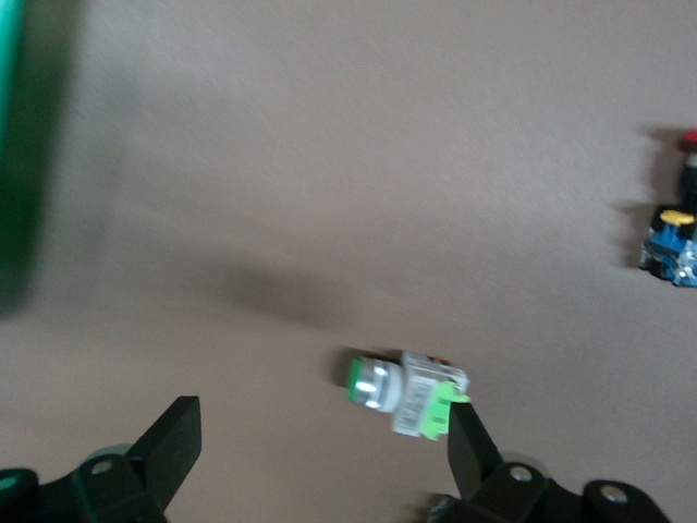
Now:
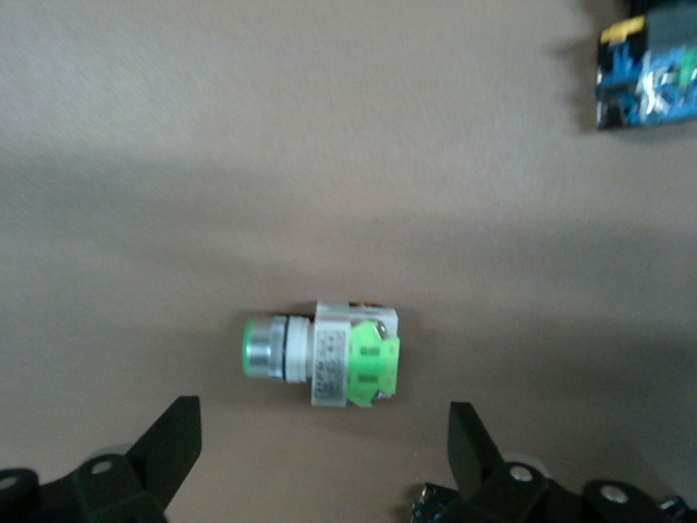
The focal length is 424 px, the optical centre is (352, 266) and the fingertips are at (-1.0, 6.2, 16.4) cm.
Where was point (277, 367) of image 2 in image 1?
[374, 400]
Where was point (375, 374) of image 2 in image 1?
[445, 418]
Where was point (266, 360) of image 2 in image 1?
[369, 394]
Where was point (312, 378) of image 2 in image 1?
[398, 412]
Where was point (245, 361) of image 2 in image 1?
[353, 392]
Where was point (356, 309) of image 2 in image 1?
[435, 365]
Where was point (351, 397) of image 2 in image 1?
[423, 430]
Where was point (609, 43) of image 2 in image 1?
[664, 218]
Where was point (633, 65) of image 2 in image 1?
[678, 241]
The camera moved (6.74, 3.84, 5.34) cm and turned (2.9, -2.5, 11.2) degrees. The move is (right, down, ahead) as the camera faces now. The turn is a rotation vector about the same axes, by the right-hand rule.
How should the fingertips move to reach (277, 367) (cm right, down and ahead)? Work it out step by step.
Match in image 1: (374, 400)
Lens distortion: small
With the camera's turn undone = (374, 400) rotated by (-2.9, 2.5, -11.2) degrees = (421, 416)
Disparity in x = 421 - 277 = 144 px
Pixels from centre = 421 - 352 = 69 px
Depth = (focal length · move right - pixels from centre · move ahead) / disparity = (424 · 6.74 - 69 · 5.34) / 144 = (2857.76 - 368.46) / 144 = 2489.3 / 144 = 17.3 cm
Right of the camera = (x - centre x) · depth / focal length = (277 - 352) · 17.3 / 424 = -3.1 cm
Down from the camera = (y - centre y) · depth / focal length = (367 - 266) · 17.3 / 424 = 4.1 cm
Offset = (right, down, depth) - fingertips = (-3.1, 4.1, 17.3) - (-1.0, 6.2, 16.4) = (-2.1, -2.1, 0.9) cm
Between the fingers? no
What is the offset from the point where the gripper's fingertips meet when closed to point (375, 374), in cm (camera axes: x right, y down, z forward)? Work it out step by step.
Match in image 1: (445, 418)
Lens distortion: small
With the camera's turn undone = (445, 418) rotated by (-2.9, 2.5, -11.2) degrees = (497, 421)
Disparity in x = 497 - 375 = 122 px
Pixels from centre = 497 - 352 = 145 px
Depth = (focal length · move right - pixels from centre · move ahead) / disparity = (424 · 6.74 - 145 · 5.34) / 122 = (2857.76 - 774.3) / 122 = 2083.46 / 122 = 17.1 cm
Right of the camera = (x - centre x) · depth / focal length = (375 - 352) · 17.1 / 424 = 0.9 cm
Down from the camera = (y - centre y) · depth / focal length = (374 - 266) · 17.1 / 424 = 4.4 cm
Offset = (right, down, depth) - fingertips = (0.9, 4.4, 17.1) - (-1.0, 6.2, 16.4) = (1.9, -1.8, 0.7) cm
Between the fingers? maybe
